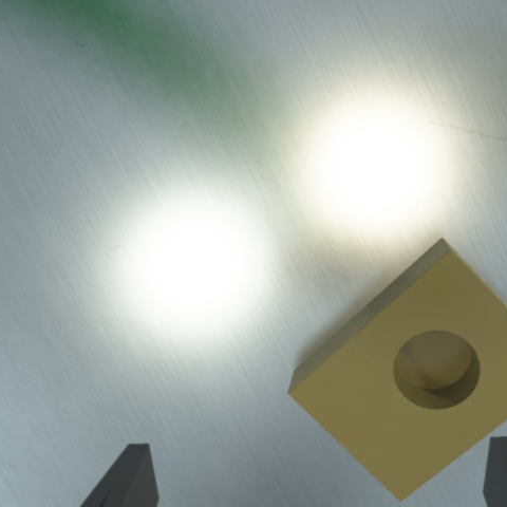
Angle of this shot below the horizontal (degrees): 73
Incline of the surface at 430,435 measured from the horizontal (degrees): 0
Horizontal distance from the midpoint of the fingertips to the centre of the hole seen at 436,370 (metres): 0.033
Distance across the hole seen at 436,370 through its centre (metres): 0.027
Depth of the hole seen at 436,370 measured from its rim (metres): 0.015
